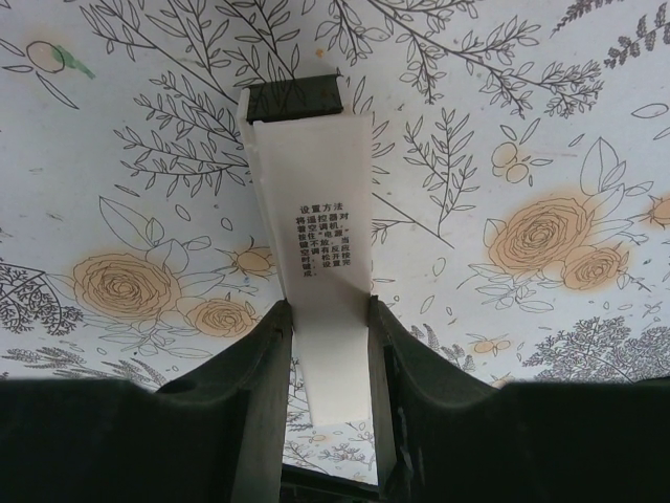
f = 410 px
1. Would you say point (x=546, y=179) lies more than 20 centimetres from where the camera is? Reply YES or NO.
NO
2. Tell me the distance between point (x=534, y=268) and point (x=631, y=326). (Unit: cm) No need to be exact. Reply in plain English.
Best guess: 9 centimetres.
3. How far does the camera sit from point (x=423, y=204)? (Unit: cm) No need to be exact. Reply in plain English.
I'd estimate 15 centimetres.
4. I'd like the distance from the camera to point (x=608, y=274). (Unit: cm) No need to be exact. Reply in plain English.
It's roughly 19 centimetres from the lens.
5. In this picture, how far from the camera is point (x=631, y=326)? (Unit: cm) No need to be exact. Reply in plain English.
I'd say 23 centimetres.
